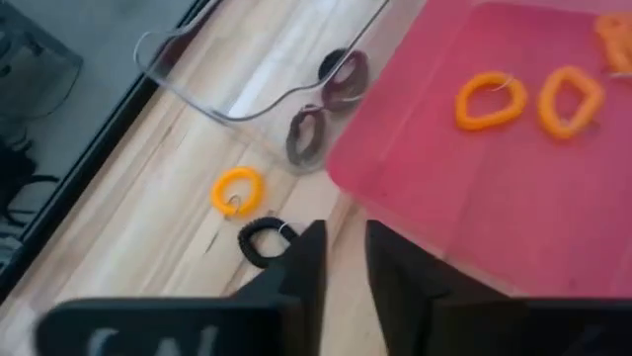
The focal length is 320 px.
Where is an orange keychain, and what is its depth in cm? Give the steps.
Position in the image: (569, 73)
Edge pixels: (544, 85), (590, 121)
Size in the image = sqrt((590 - 544)^2 + (121 - 85)^2) = 58 px
Actual size: about 4.2 cm
Distance from the camera = focal length * actual size / size in the image = 320 * 4.2 / 58 = 23.2 cm
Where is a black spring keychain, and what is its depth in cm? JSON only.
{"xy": [269, 222], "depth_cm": 27.7}
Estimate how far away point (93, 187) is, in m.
0.37
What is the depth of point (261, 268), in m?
0.27
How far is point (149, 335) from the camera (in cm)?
3.6
